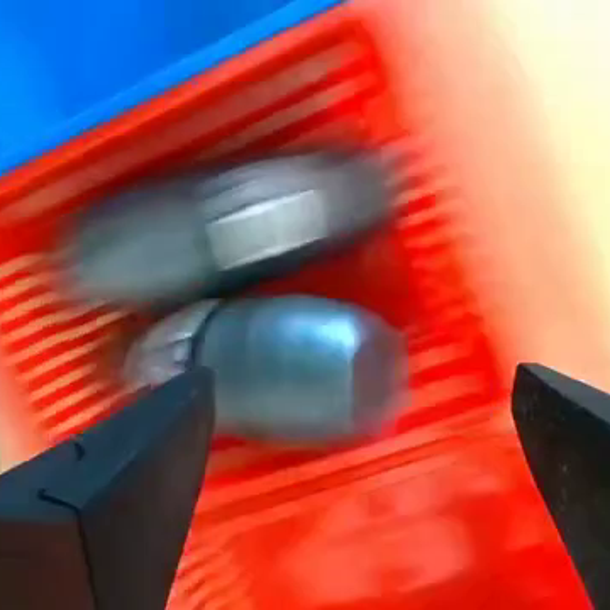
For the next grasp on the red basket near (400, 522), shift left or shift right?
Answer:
right
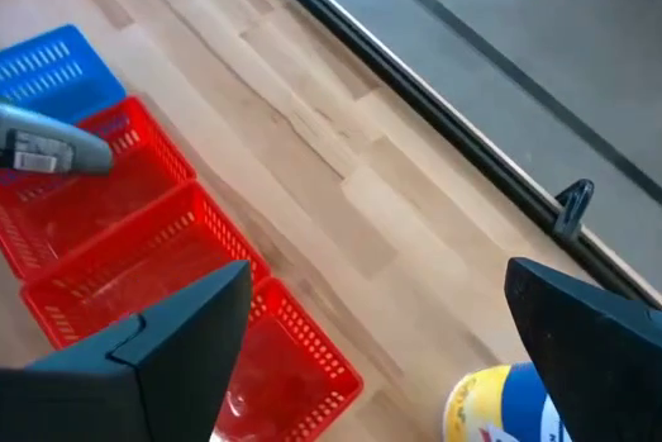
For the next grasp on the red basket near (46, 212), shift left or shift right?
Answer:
left
